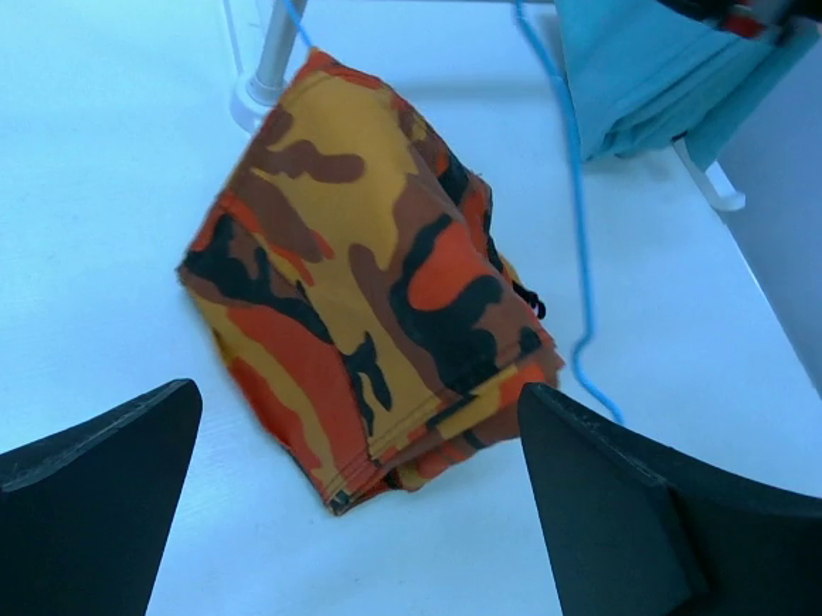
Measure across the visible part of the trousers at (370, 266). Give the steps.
Physical size ≈ 22.5 cm
Opposite edges: (218, 347), (491, 203)
Size in the image = √((491 - 218)² + (347 - 203)²) = 309 px
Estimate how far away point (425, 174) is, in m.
0.283
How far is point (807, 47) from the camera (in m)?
0.488
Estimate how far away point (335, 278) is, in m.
0.314
